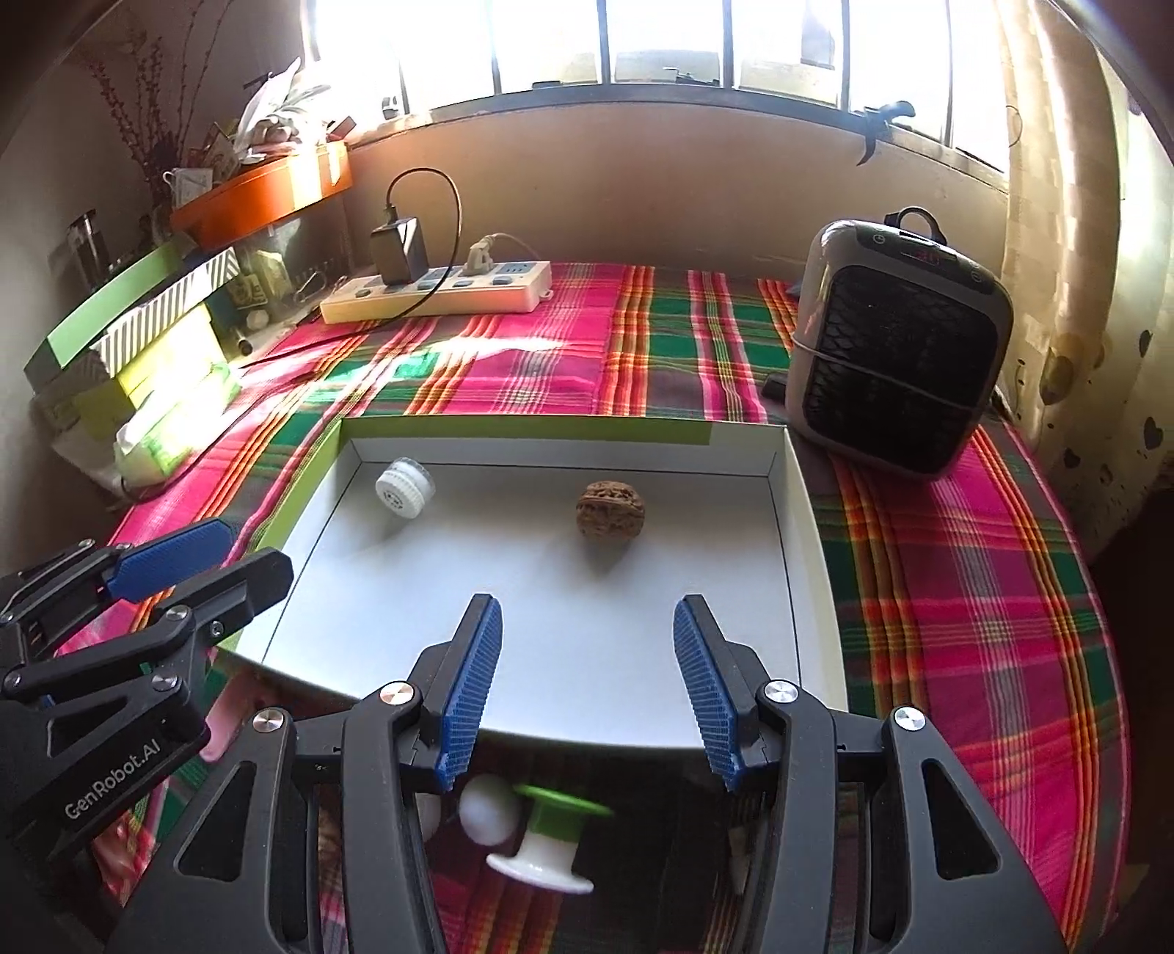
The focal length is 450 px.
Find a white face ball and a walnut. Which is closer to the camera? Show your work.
White face ball: at (491, 809), depth ≈ 11.2 cm
Walnut: at (609, 511), depth ≈ 19.1 cm
Comparison: 11.2 < 19.1
Closer: white face ball
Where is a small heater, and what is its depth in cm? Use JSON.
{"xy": [902, 329], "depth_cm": 16.5}
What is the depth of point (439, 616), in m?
0.183
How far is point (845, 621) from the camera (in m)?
0.169
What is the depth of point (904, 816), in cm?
4.1
